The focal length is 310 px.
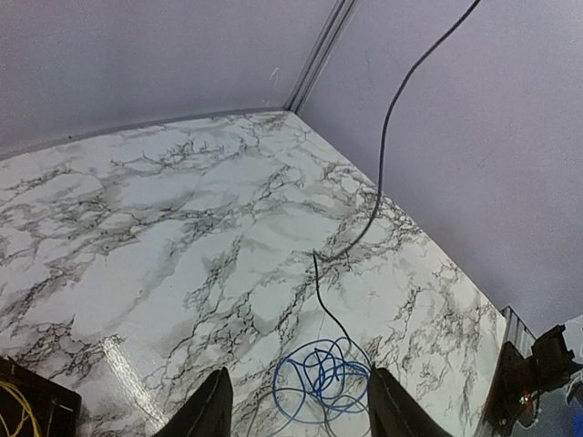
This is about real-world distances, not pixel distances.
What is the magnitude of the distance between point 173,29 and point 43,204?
1.069 ft

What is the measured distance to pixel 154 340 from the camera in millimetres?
262

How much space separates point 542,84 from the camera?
40.0cm

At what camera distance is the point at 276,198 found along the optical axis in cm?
47.6

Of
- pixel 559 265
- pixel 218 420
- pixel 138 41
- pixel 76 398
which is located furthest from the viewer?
pixel 559 265

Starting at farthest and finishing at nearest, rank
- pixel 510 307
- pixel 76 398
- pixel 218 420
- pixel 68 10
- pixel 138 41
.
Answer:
pixel 510 307 → pixel 138 41 → pixel 68 10 → pixel 76 398 → pixel 218 420

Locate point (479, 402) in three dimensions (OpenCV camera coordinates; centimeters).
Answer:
(27.5, 26.9, 35.4)

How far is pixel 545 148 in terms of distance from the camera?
437mm

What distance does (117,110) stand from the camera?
432 millimetres

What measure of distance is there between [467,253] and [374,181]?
0.272m

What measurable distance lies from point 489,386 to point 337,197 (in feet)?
1.401

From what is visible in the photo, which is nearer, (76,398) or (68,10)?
(76,398)

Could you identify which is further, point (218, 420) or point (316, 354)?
point (316, 354)

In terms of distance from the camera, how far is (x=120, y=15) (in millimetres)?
315

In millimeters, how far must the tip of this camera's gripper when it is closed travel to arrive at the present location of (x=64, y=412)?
203

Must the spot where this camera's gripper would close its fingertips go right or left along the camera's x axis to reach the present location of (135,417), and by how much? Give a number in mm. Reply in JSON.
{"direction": "left", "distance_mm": 141}

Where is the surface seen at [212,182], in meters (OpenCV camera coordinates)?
(-0.125, -0.063, 0.443)

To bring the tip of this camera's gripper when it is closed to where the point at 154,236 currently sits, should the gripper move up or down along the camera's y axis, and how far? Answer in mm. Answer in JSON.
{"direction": "up", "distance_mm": 39}

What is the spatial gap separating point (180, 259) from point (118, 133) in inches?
10.29

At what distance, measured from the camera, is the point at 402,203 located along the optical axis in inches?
26.58

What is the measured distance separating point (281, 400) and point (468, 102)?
0.595 m

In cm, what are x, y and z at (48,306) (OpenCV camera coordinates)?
(-24.5, 8.1, 22.8)

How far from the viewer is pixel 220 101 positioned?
1.956 ft

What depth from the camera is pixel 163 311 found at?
28.5 centimetres

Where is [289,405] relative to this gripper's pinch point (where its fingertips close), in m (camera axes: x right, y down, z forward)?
(-0.009, 0.127, 0.178)

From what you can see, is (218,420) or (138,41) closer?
(218,420)

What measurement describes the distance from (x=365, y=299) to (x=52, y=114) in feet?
1.779
